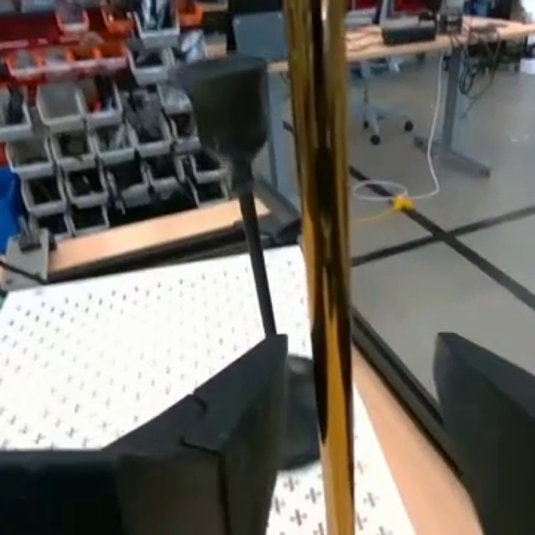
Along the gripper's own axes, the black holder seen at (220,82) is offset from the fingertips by 1.5 inches left, 2.3 inches up and 2.3 inches forward.
